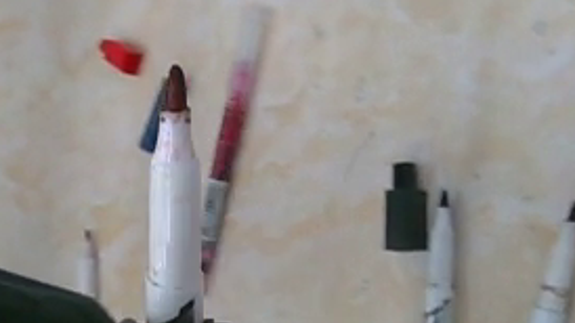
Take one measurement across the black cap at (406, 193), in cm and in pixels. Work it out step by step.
Actual size ≈ 3.3 cm
Edge pixels: (406, 162), (406, 250)
Size in pixels = 250 - 162 = 88 px
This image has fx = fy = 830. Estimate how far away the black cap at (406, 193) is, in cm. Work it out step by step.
Depth = focal length * actual size / size in pixels = 830 * 3.3 / 88 = 31.1 cm
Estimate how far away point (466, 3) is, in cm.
30.5
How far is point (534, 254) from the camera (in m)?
0.276
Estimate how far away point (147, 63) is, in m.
0.460
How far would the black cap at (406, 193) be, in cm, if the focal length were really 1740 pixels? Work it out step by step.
Depth = focal length * actual size / size in pixels = 1740 * 3.3 / 88 = 65.2 cm
